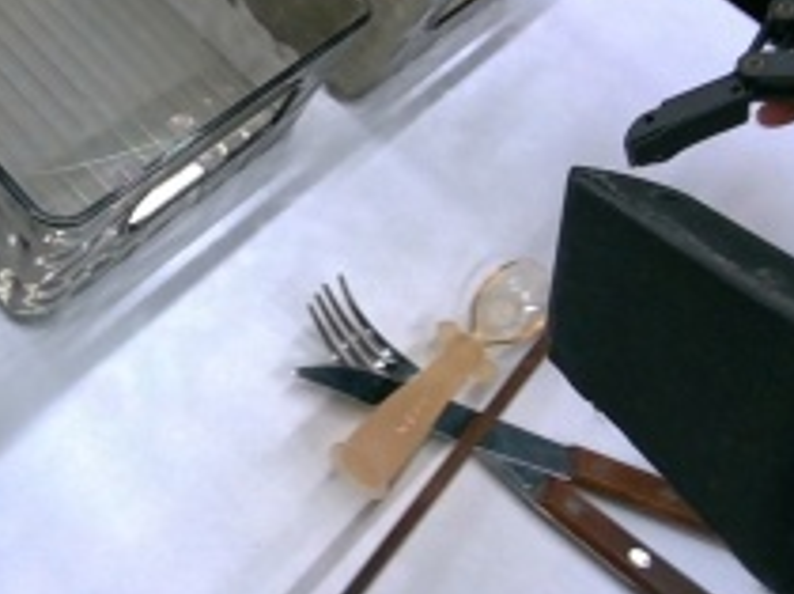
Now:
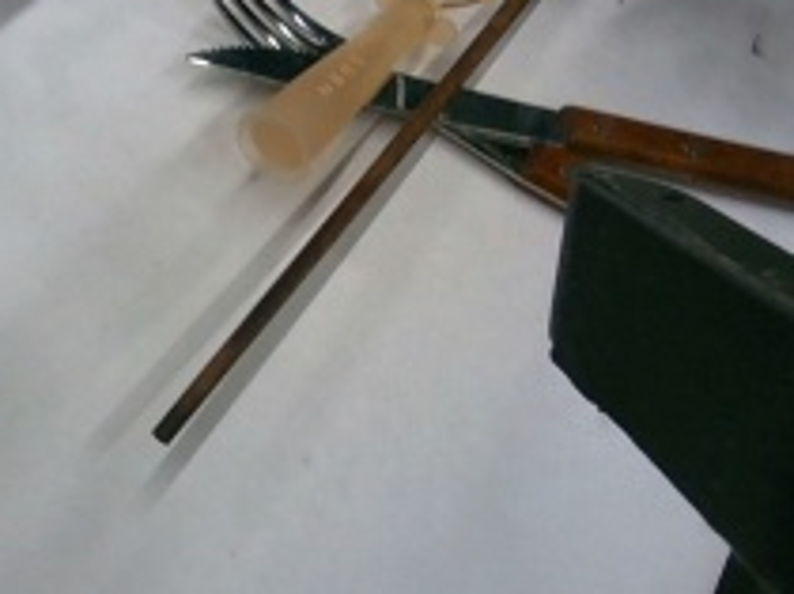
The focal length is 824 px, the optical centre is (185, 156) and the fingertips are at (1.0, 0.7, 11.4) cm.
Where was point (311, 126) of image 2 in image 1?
[389, 457]
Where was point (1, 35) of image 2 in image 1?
[152, 328]
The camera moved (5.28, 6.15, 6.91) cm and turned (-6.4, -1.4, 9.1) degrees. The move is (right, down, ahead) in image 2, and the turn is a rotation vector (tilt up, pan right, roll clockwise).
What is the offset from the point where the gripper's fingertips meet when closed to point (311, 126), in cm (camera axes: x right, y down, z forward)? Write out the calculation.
Match in image 1: (389, 457)
Lens distortion: small
Without the rotation = (389, 457) rotated by (6.4, 1.4, -9.1) degrees = (441, 322)
Shift in y = 322 - 126 = 196 px
Pixels from centre = 322 - 156 = 166 px
Depth = (focal length * move down - pixels from centre * move ahead) / shift = (824 * 6.15 - 166 * 6.91) / 196 = (5067.6 - 1147.06) / 196 = 3920.54 / 196 = 20.0 cm
Right of the camera = (x - centre x) * depth / focal length = (311 - 185) * 20.0 / 824 = 3.1 cm
Down from the camera = (y - centre y) * depth / focal length = (126 - 156) * 20.0 / 824 = -0.7 cm
From the fingertips = (right, down, depth) - fingertips = (3.1, -0.7, 20.0) - (1.0, 0.7, 11.4) = (2.1, -1.4, 8.6) cm
Between the fingers? no
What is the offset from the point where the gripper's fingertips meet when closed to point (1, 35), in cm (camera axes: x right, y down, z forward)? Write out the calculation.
Match in image 1: (152, 328)
Lens distortion: small
Without the rotation = (152, 328) rotated by (6.4, 1.4, -9.1) degrees = (192, 235)
Shift in y = 235 - 35 = 200 px
Pixels from centre = 235 - 156 = 79 px
Depth = (focal length * move down - pixels from centre * move ahead) / shift = (824 * 6.15 - 79 * 6.91) / 200 = (5067.6 - 545.89) / 200 = 4521.71 / 200 = 22.6 cm
Right of the camera = (x - centre x) * depth / focal length = (1 - 185) * 22.6 / 824 = -5.0 cm
Down from the camera = (y - centre y) * depth / focal length = (35 - 156) * 22.6 / 824 = -3.3 cm
From the fingertips = (right, down, depth) - fingertips = (-5.0, -3.3, 22.6) - (1.0, 0.7, 11.4) = (-6.0, -4.0, 11.2) cm
Between the fingers? no
